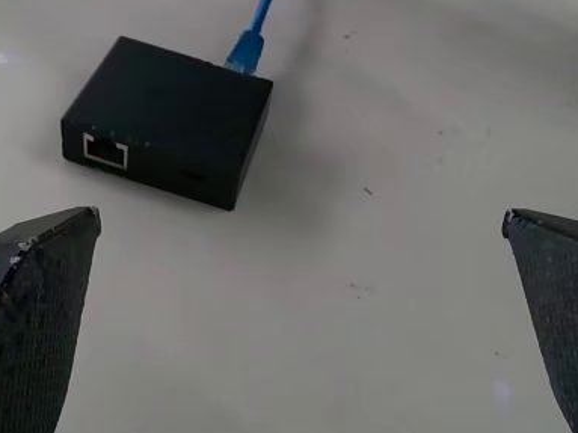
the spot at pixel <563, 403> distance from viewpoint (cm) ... 8.9
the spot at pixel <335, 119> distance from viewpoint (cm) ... 21.7
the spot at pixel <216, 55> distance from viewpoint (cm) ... 22.4
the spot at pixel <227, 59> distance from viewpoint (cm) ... 21.5
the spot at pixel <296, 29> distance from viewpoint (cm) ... 24.4
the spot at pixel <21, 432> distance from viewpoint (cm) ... 6.9
